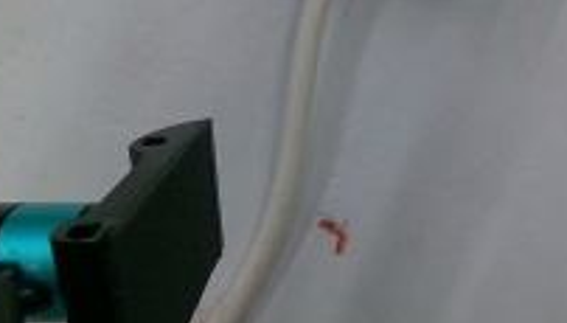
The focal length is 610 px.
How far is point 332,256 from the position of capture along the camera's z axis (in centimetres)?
17.8

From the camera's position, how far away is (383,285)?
0.176 meters

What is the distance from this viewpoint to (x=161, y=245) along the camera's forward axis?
89 millimetres

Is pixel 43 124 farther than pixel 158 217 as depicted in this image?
Yes

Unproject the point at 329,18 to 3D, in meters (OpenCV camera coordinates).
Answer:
(0.014, -0.042, 0.180)

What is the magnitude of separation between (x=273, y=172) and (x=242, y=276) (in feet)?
0.101

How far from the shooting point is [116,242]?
3.00 inches

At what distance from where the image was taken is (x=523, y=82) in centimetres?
17.3

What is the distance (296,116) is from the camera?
0.170 meters

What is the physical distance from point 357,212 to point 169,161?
0.304 feet

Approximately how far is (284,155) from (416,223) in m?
0.043

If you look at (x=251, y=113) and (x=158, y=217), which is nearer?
(x=158, y=217)

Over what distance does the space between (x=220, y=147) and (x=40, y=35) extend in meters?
0.062

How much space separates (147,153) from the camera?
3.95 inches

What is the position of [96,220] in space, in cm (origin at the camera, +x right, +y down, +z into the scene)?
(-2.3, 0.7, 7.9)

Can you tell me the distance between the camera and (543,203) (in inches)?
6.75

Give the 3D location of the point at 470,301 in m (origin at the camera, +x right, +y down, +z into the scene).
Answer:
(0.055, 0.041, 0.173)

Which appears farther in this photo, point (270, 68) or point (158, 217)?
point (270, 68)

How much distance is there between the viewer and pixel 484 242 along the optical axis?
0.569 ft

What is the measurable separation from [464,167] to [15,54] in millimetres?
136
